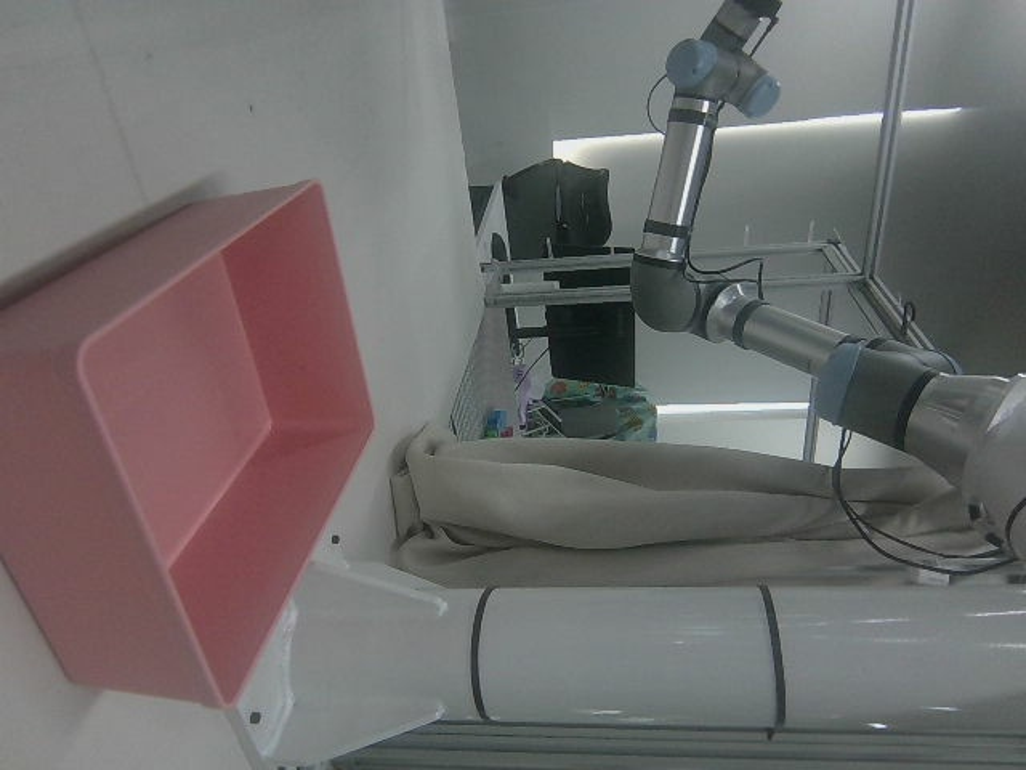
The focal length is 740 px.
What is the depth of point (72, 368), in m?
0.322
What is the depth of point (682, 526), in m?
1.038
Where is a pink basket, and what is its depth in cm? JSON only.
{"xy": [186, 421], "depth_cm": 57.1}
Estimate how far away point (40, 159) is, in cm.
43.6
